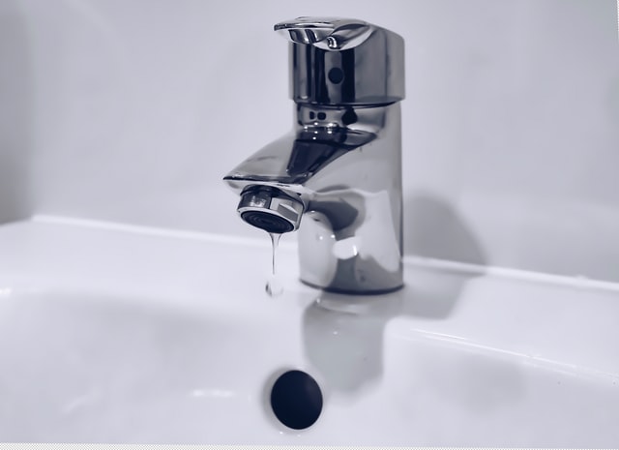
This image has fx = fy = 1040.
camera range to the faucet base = 50 centimetres
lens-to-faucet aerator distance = 43 centimetres
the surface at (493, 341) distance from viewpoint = 45 centimetres
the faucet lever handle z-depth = 43 centimetres
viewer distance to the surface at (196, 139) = 60 centimetres
